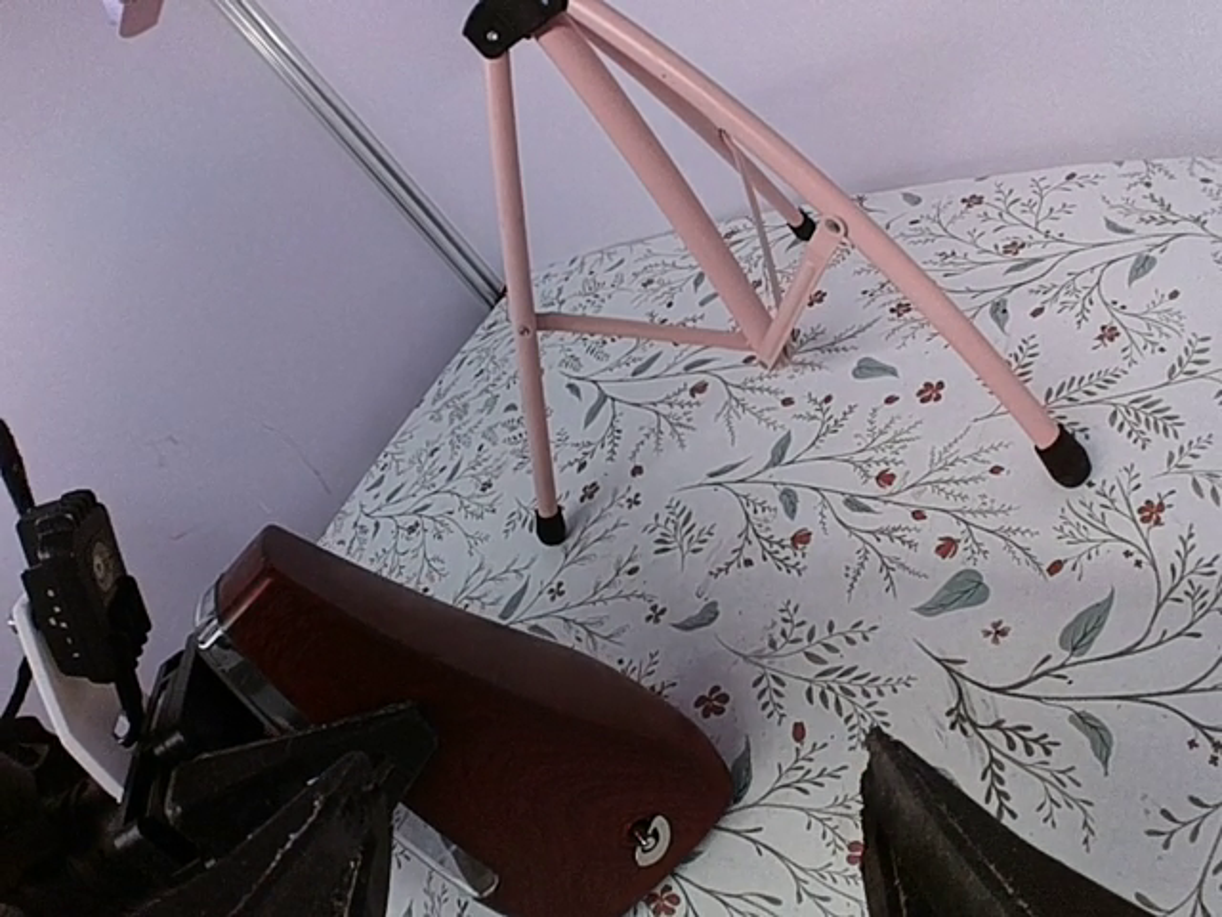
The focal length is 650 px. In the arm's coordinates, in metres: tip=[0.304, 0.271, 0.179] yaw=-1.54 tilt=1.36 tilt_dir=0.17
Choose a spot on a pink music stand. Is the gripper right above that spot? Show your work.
Pink music stand: at (575, 29)
Spot straight below the gripper: (884, 896)
Error right in the image ≈ 0.037 m, ignoring height (the point only appears left of the landing spot because of the viewpoint)
Error up in the image ≈ 0.275 m
Image right, in the arm's axes = (cos(yaw), sin(yaw)) = (cos(-1.54), sin(-1.54)) = (0.031, -1.000)
Image up, in the arm's axes = (-sin(yaw), cos(yaw)) = (1.000, 0.031)
Move = error right · image right + error up · image up = 0.037 · (0.031, -1.000) + 0.275 · (1.000, 0.031) = (0.276, -0.028) m
New position = tip + move = (0.304, 0.271) + (0.276, -0.028) = (0.580, 0.243) m
Length of the move = √(0.276² + (-0.028)²) = 0.277 m
Lined up (within 0.02 m)? 0.277 ≥ 0.02, so no
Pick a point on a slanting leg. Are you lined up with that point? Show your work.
Slanting leg: at (503, 123)
Spot straight below the gripper: (884, 896)
Error right in the image ≈ -0.016 m
Error up in the image ≈ 0.271 m
Image right, in the arm's axes = (cos(yaw), sin(yaw)) = (cos(-1.54), sin(-1.54)) = (0.031, -1.000)
Image up, in the arm's axes = (-sin(yaw), cos(yaw)) = (1.000, 0.031)
Move = error right · image right + error up · image up = -0.016 · (0.031, -1.000) + 0.271 · (1.000, 0.031) = (0.271, 0.024) m
New position = tip + move = (0.304, 0.271) + (0.271, 0.024) = (0.575, 0.295) m
Length of the move = √(0.271² + 0.024²) = 0.272 m
Lined up (within 0.02 m)? 0.272 ≥ 0.02, so no
